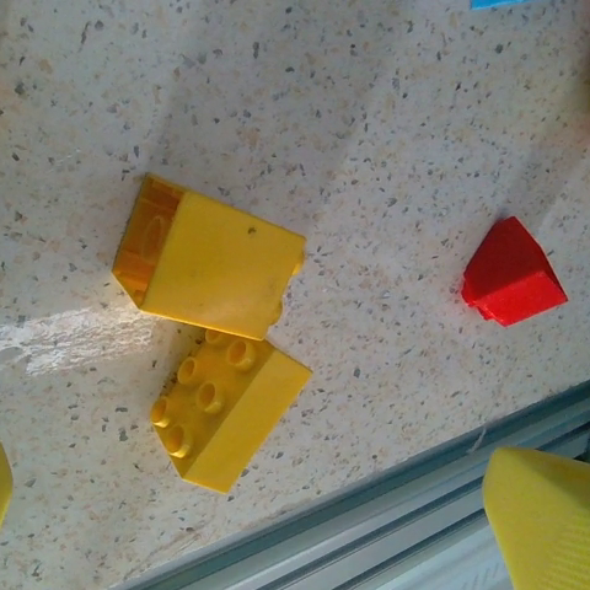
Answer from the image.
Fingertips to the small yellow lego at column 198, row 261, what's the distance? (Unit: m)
0.05

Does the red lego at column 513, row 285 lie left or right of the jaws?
right

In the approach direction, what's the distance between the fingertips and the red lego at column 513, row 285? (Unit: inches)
4

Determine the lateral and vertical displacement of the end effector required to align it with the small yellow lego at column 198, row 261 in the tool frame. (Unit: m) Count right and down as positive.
-0.01, -0.03

